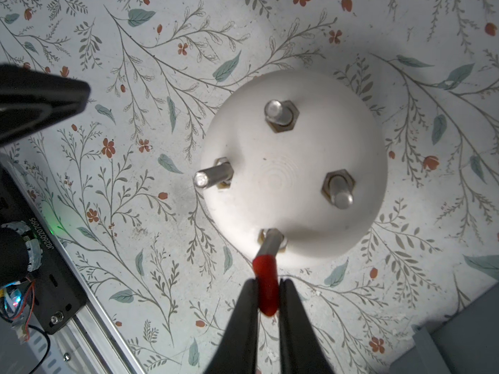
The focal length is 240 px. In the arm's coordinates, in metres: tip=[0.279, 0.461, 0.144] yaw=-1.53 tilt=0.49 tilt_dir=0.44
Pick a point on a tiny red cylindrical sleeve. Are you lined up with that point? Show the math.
Tiny red cylindrical sleeve: pixel (263, 268)
Where the gripper would land: (273, 292)
Gap right in the image ≈ -0.001 m
Gap up in the image ≈ 0.014 m
Image right, in the arm's axes = (cos(yaw), sin(yaw)) = (cos(-1.53), sin(-1.53)) = (0.041, -0.999)
Image up, in the arm's axes = (-sin(yaw), cos(yaw)) = (0.999, 0.041)
Move = gap right × image right + gap up × image up = -0.001 × (0.041, -0.999) + 0.014 × (0.999, 0.041) = (0.014, 0.002) m
Goal = tip + move = (0.279, 0.461) + (0.014, 0.002) = (0.293, 0.463) m
Distance to move = √(0.014² + 0.002²) = 0.014 m
Lined up (within 0.02 m)? 0.014 < 0.02, so yes
